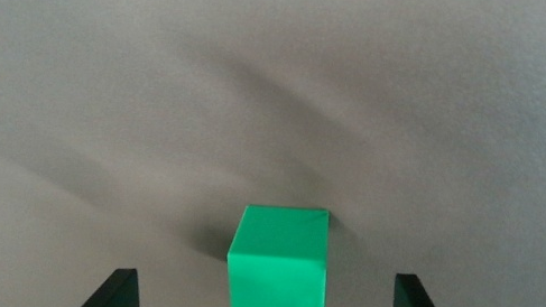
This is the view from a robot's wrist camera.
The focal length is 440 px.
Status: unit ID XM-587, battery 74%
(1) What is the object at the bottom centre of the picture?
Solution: A green block
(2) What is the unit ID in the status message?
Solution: XM-587
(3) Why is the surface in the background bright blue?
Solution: The surface isn't bright blue; it is a greyish-beige colour.
(4) What's the tool-frame vertical offset between the gripper's line and the green cube at (279, 271)?
Solution: 20 mm up.
(5) The green cube at (279, 271) sideways from the fingers: how far?
Solution: 6 mm right.
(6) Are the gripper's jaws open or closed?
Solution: Open
